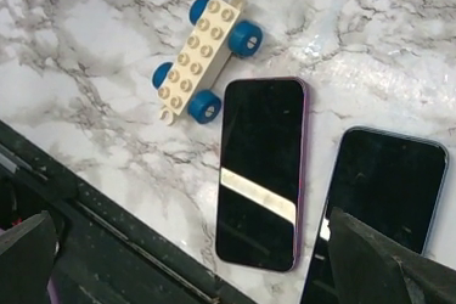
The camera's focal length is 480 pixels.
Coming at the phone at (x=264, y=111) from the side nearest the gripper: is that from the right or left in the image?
left
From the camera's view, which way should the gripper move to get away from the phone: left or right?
left
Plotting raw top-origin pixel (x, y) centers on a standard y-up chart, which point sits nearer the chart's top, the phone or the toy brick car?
the phone
